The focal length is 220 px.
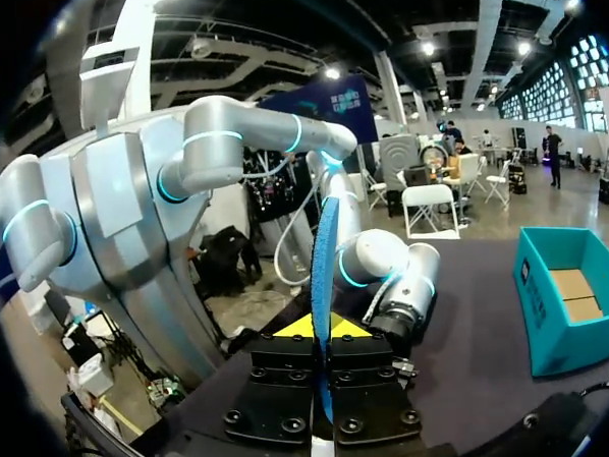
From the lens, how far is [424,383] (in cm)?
25.6

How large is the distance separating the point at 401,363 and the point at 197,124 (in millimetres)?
544

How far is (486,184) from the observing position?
10.791 feet

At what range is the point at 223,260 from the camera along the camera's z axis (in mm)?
2118

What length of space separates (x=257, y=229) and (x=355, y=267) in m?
2.962

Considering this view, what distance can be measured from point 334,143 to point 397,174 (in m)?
2.641

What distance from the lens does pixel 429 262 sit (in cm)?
39.6

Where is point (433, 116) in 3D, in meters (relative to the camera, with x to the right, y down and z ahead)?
(3.844, -3.506, 5.050)

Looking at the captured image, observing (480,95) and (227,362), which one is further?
(480,95)

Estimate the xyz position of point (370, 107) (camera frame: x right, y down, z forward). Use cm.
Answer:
(52.1, -101.4, 151.8)

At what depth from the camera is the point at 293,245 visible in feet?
6.227

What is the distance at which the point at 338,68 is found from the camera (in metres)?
4.783

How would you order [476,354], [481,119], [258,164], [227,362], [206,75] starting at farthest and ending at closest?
[481,119] → [206,75] → [258,164] → [227,362] → [476,354]

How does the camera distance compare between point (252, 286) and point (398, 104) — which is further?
point (398, 104)

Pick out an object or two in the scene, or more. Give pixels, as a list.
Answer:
- insole (325, 259)

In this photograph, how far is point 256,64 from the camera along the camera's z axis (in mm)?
4175

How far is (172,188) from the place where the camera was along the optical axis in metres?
0.463

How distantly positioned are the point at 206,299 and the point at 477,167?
12.281 ft
